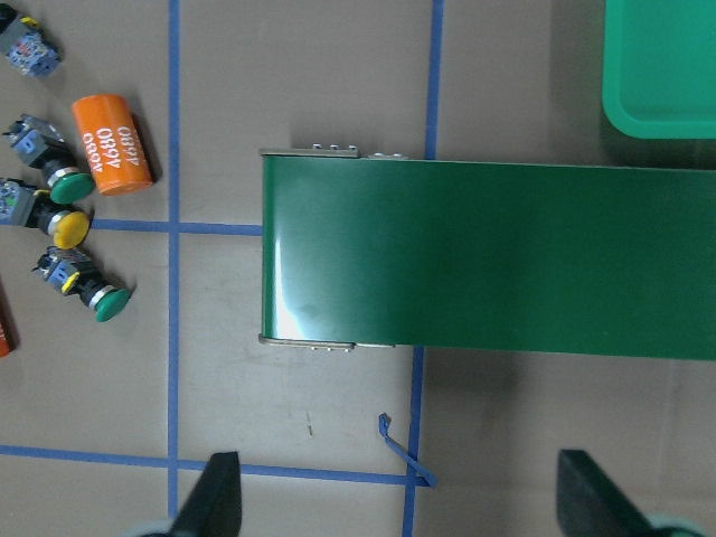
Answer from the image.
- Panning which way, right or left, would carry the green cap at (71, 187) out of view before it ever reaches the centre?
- Right
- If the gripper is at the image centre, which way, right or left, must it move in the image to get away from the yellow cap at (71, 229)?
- Right
